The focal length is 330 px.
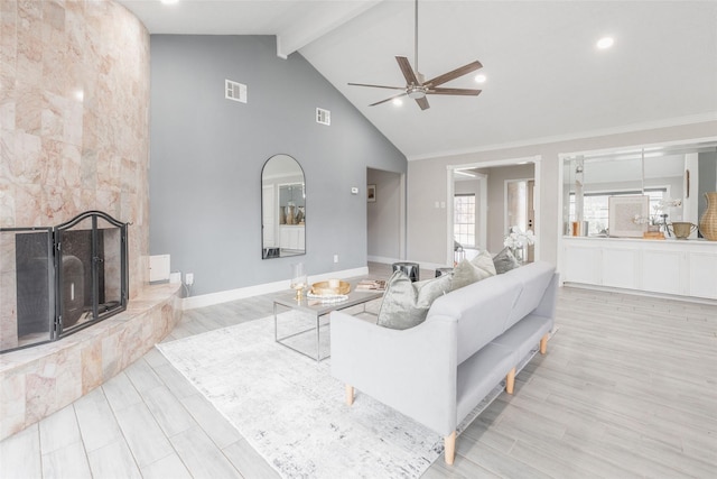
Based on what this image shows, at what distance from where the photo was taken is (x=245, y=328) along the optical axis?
350 cm

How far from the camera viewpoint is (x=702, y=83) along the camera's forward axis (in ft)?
13.3

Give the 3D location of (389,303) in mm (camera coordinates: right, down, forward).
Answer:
(171, 355, 1828)

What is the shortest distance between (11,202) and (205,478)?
2.08m

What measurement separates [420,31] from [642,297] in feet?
16.1

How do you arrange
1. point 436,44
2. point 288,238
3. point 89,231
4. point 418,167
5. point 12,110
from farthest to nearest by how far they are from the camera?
point 418,167
point 288,238
point 436,44
point 89,231
point 12,110

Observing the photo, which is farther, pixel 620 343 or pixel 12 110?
pixel 620 343

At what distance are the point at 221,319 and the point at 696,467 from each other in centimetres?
391

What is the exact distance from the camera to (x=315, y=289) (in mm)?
3045

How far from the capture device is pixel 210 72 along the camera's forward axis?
14.1 feet

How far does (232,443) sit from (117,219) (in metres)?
2.40

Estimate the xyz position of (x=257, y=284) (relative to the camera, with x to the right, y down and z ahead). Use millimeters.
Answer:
(-1521, 672, 4934)

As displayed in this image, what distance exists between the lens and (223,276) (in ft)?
14.9

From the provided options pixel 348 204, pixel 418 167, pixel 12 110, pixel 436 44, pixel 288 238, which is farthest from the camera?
pixel 418 167

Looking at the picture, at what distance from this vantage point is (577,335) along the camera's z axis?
10.8 feet

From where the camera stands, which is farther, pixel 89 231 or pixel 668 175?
pixel 668 175

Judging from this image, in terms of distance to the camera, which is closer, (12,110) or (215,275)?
(12,110)

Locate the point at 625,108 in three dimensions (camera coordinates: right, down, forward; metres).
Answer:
(3.79, -1.86, 4.67)

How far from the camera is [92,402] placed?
2.10 meters

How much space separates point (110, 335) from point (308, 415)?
164 centimetres

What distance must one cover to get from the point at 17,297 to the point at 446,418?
269 cm

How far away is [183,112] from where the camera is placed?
4.08 m

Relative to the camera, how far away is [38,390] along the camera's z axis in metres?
1.91
